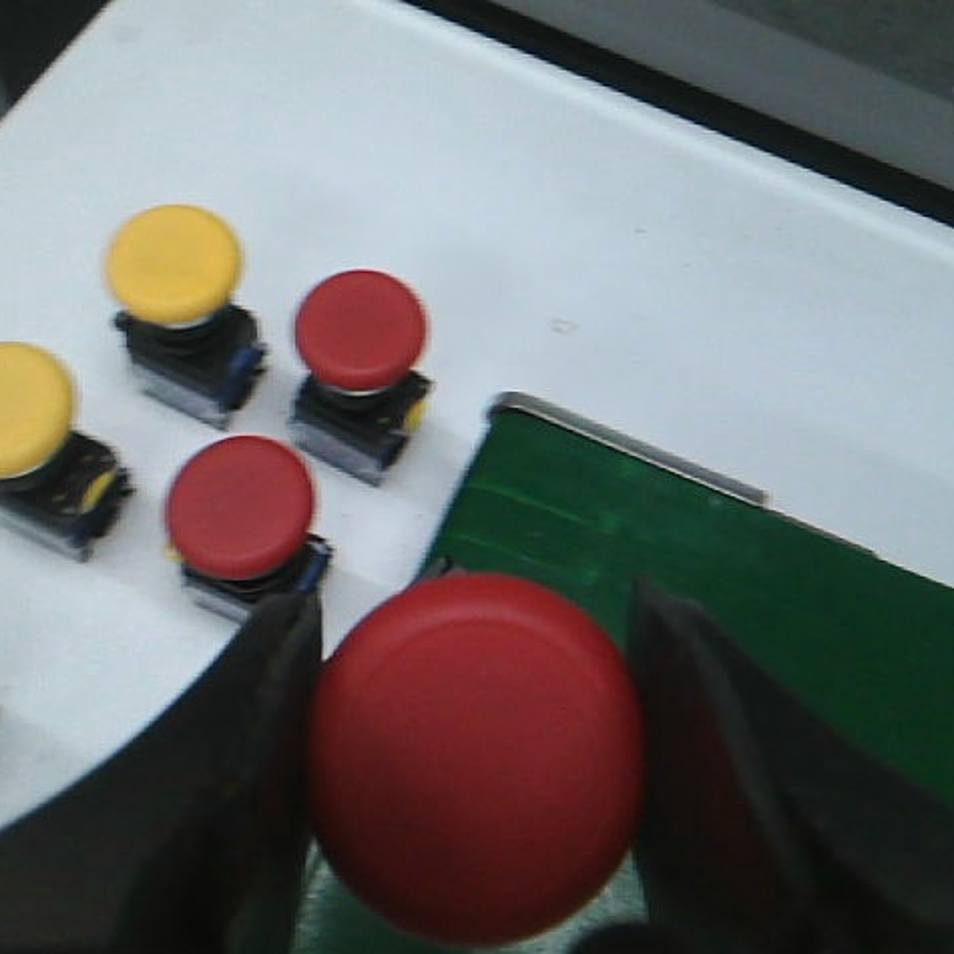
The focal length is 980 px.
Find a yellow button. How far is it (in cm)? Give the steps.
Pixel: (173, 266)
Opposite edges: (107, 265), (240, 265)
Apparent span = 240 - 107 = 133 px
Physical span: about 3.5 cm
Depth = focal length * physical span / apparent span = 980 * 3.5 / 133 = 25.8 cm
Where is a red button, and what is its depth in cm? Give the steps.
Pixel: (477, 732)
Opposite edges: (310, 760), (641, 760)
Apparent span = 641 - 310 = 331 px
Physical span: about 3.5 cm
Depth = focal length * physical span / apparent span = 980 * 3.5 / 331 = 10.4 cm
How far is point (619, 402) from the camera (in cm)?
35.3
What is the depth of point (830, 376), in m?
0.37
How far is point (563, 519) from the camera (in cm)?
25.9
